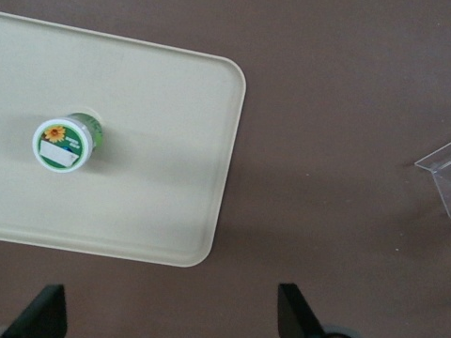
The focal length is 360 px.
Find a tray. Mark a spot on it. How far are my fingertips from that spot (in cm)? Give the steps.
Where the fingertips would meet: at (173, 286), depth ≈ 15.5 cm
Tray: at (163, 170), depth ≈ 45.1 cm
Ahead = object depth − fingertip depth = 45.1 − 15.5 = 29.6 cm
Right of the fingertips ≈ -3.0 cm
Down from the fingertips ≈ -4.3 cm
Total distance = √(ahead² + right² + down²) = √(29.6² + (-3.0)² + (-4.3)²) = 30.1 cm
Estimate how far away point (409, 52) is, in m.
0.440
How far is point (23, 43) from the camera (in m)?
0.407
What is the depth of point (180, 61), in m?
0.423
